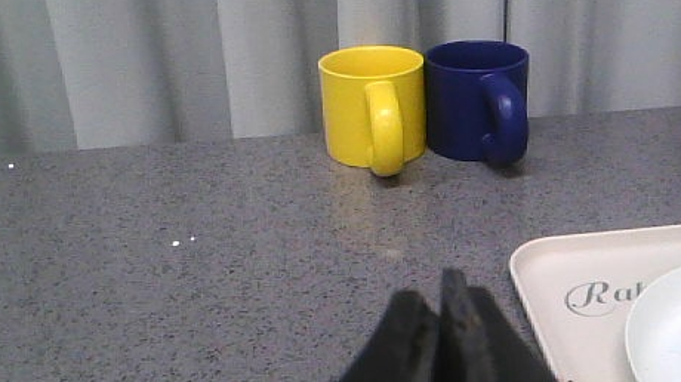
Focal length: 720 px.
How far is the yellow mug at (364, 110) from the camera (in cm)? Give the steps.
Actual span ~ 8.4 cm
Endpoints: (323, 112), (424, 109)
Span in the image = sqrt((424 - 323)**2 + (112 - 109)**2) = 101 px
Depth = focal length * actual span / span in the image = 720 * 8.4 / 101 = 59.9 cm
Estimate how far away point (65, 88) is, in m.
0.659
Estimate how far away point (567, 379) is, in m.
0.370
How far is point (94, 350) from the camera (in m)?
0.403
